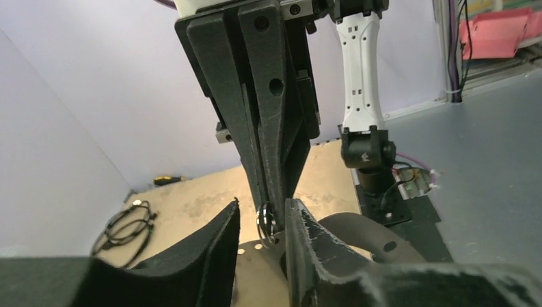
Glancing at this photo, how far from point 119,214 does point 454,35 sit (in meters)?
0.998

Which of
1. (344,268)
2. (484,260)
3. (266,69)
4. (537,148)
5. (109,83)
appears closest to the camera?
(344,268)

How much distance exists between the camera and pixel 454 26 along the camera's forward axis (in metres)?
0.642

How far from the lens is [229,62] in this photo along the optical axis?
0.158m

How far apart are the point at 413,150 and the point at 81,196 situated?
885mm

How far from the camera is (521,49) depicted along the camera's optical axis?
2.635 feet

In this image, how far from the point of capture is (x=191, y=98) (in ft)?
2.707

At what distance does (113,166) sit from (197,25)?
3.161 ft

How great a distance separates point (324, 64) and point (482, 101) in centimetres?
39.4

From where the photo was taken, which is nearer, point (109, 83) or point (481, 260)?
point (481, 260)

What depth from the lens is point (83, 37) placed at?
0.758m

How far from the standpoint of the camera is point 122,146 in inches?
37.18

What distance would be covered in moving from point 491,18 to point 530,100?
386 mm

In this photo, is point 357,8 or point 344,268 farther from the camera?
point 357,8

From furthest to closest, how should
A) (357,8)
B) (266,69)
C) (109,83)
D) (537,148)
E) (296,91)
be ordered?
(109,83), (537,148), (357,8), (296,91), (266,69)

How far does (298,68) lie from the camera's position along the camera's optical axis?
7.56 inches

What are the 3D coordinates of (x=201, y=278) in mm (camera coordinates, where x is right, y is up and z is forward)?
(-16, -28, 67)

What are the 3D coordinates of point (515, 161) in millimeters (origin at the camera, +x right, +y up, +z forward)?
(442, -14, 508)

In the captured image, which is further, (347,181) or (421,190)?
(347,181)

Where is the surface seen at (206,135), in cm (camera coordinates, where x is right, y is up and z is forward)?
(-19.4, 5.3, 88.9)

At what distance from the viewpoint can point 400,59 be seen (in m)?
0.715

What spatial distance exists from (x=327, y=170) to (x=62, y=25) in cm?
74.8

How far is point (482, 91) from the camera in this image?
0.717m
